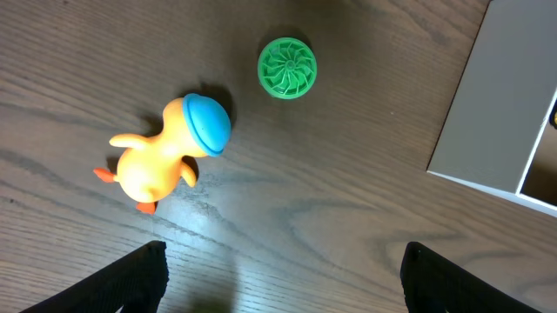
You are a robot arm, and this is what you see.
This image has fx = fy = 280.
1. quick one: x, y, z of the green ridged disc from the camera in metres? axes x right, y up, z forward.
0.006, 0.077, 0.238
